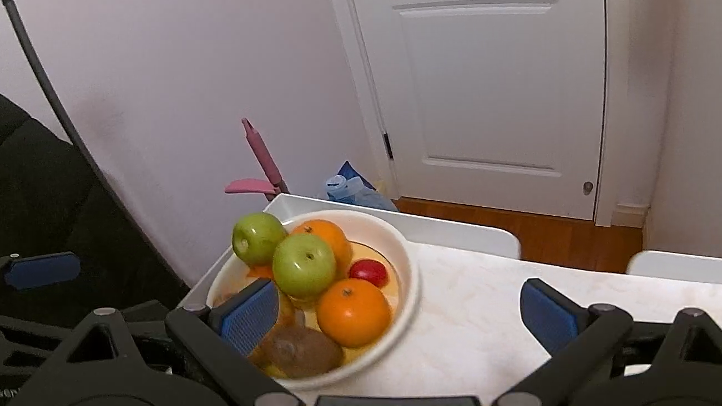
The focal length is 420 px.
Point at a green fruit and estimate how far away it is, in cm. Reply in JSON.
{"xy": [256, 236], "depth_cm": 36.0}
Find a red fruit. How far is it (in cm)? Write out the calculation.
Position in the image: (367, 269)
Endpoints: (351, 265), (388, 278)
Apparent size = sqrt((388 - 351)**2 + (278 - 265)**2) = 39 px
Actual size ~ 3.6 cm
Depth = focal length * actual size / apparent size = 420 * 3.6 / 39 = 38.8 cm
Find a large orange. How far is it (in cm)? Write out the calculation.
Position in the image: (352, 311)
Endpoints: (326, 290), (381, 334)
Apparent size = sqrt((381 - 326)**2 + (334 - 290)**2) = 70 px
Actual size ~ 5.5 cm
Depth = focal length * actual size / apparent size = 420 * 5.5 / 70 = 33.0 cm
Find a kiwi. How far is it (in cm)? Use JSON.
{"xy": [299, 351], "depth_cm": 26.4}
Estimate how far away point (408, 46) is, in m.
1.25
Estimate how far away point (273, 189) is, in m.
0.64
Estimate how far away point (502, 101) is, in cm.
123.6
